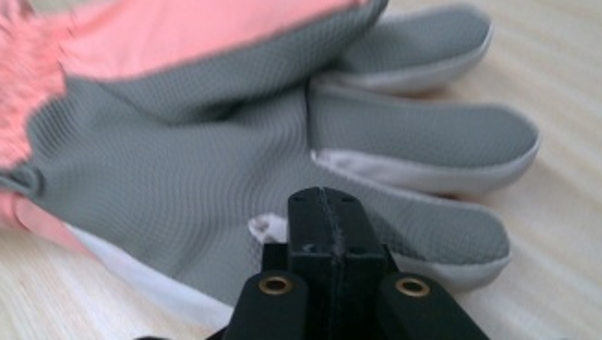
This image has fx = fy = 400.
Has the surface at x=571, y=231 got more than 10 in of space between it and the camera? no
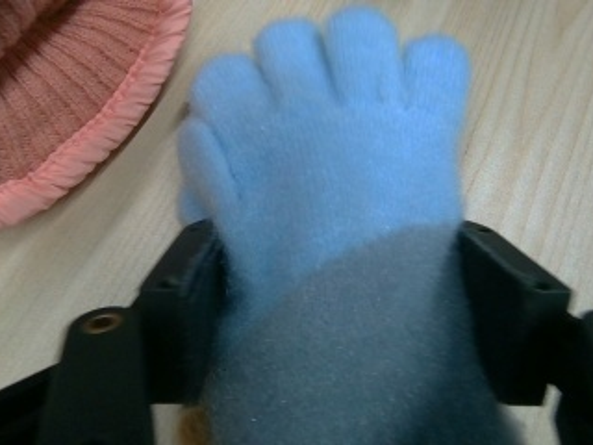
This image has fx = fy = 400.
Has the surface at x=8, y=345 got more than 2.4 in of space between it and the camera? yes
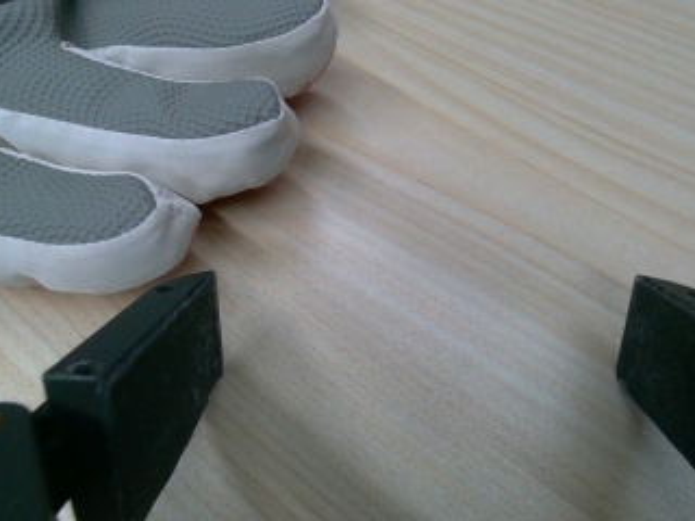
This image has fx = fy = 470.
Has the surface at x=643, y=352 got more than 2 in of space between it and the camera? yes
